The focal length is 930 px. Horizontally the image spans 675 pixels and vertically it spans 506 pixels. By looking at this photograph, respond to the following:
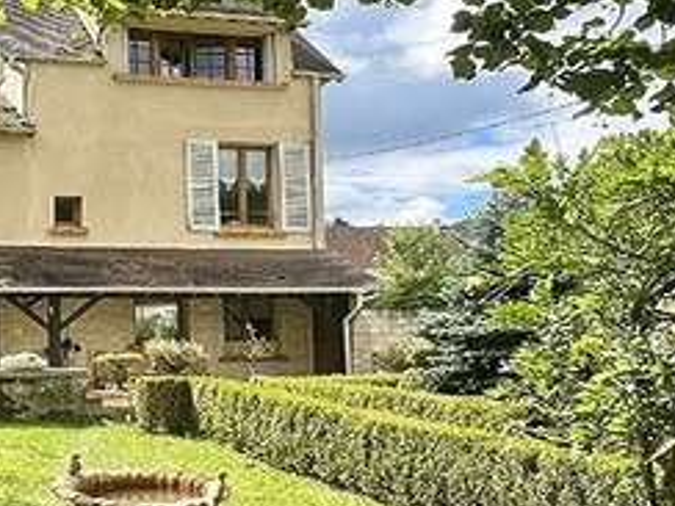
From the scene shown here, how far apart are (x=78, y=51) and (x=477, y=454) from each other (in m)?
12.8

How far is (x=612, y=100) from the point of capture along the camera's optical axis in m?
3.16

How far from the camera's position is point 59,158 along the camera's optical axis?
1741cm

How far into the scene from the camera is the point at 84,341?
17.8 m

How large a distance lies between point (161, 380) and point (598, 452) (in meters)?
8.41

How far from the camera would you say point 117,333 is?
59.2 ft

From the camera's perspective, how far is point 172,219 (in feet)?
60.3

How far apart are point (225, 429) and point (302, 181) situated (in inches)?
327

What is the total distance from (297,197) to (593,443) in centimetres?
1425

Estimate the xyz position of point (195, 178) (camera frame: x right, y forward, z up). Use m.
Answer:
(-2.95, 18.52, 1.50)

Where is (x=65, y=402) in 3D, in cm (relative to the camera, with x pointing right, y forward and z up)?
(-422, 1372, -231)

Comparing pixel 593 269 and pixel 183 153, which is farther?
pixel 183 153

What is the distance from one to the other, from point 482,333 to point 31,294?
7.42 m

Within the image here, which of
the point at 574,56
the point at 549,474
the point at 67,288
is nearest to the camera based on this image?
the point at 574,56

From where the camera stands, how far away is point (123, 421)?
14.2 meters

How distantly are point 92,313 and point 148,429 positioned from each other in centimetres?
521

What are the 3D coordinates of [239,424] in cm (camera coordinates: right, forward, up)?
(-130, 1174, -219)

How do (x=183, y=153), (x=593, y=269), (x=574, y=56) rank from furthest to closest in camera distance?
1. (x=183, y=153)
2. (x=593, y=269)
3. (x=574, y=56)

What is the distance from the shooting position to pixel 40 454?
410 inches

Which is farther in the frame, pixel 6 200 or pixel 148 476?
pixel 6 200

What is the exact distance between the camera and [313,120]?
19.5 meters

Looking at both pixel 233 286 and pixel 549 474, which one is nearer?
pixel 549 474

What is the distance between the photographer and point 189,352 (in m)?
16.4
